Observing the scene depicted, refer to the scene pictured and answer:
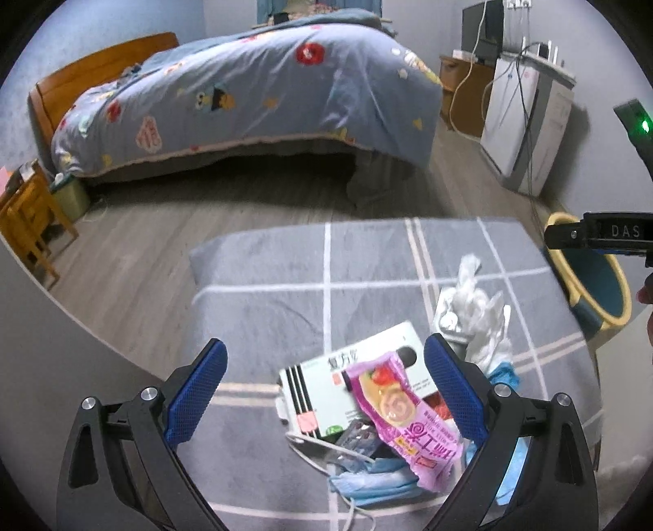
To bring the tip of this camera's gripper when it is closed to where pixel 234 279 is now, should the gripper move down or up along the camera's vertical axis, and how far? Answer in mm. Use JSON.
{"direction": "up", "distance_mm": 23}

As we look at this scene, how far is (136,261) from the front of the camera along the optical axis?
25.27 inches

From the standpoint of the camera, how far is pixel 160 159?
75.6 cm

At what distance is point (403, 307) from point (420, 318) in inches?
0.94

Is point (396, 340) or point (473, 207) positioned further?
point (473, 207)

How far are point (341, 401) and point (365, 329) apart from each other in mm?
89

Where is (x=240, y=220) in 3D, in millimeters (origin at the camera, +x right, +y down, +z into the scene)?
(-263, -150, 726)

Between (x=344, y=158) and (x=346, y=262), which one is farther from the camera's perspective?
(x=344, y=158)

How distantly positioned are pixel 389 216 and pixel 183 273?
1.990 ft

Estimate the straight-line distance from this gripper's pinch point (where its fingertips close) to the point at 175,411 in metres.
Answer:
0.086

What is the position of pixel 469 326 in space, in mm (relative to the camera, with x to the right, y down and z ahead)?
(144, 57, 223)

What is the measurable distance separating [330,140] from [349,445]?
0.696 m

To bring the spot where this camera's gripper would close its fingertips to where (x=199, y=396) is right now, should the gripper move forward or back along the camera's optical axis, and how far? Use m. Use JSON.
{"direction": "back", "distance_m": 0.054}

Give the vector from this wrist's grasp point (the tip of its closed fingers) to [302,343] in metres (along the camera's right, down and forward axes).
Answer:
(-0.025, 0.040, 0.118)

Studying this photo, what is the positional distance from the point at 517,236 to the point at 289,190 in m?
0.692

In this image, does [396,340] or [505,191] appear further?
[505,191]

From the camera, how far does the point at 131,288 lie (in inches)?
22.59

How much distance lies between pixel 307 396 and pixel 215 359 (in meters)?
0.123

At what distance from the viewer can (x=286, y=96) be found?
0.553 metres

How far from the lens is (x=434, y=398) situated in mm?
176

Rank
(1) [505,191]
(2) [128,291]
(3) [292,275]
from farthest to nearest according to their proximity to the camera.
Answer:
1. (1) [505,191]
2. (2) [128,291]
3. (3) [292,275]

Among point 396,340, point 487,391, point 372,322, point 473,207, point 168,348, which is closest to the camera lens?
point 487,391

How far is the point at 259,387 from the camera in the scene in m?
0.217

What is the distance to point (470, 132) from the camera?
4.042 ft

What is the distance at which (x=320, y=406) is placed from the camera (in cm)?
18.4

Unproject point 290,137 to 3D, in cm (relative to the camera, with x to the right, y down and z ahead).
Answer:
(-10.4, -37.3, 63.8)

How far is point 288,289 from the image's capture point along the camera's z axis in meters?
0.289
